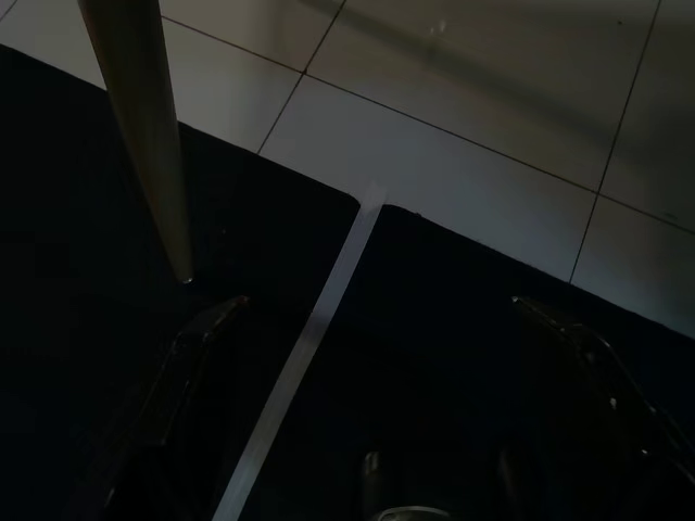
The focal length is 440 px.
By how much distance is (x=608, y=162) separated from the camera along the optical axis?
0.762 meters

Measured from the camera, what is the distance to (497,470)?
0.592 metres

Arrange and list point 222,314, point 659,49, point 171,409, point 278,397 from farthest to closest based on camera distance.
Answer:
point 659,49 > point 278,397 > point 222,314 > point 171,409

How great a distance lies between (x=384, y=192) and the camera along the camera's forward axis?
0.696 meters

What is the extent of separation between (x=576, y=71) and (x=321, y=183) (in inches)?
21.20

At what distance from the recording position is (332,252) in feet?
2.167

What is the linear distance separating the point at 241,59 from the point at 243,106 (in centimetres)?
9.4

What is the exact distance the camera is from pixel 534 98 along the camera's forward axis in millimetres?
789

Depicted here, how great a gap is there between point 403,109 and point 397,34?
0.514 ft

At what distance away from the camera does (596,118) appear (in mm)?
787

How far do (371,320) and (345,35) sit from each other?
513 millimetres

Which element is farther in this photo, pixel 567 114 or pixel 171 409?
pixel 567 114

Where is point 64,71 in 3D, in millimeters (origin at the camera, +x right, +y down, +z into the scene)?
(-465, -315, 708)

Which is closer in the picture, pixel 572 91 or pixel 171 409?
pixel 171 409

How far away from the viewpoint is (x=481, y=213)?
702 millimetres

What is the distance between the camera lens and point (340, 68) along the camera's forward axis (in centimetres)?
75.7

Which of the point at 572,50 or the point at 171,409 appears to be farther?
the point at 572,50

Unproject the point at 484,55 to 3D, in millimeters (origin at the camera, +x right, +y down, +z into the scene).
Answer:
(255, -382, 799)

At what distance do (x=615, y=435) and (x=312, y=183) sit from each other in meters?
0.647

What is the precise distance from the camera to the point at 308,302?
638 millimetres

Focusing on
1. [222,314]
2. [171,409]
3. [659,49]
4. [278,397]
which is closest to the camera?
[171,409]

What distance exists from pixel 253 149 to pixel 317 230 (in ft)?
0.572

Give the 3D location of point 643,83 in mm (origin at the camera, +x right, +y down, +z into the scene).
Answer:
(559, -338, 810)
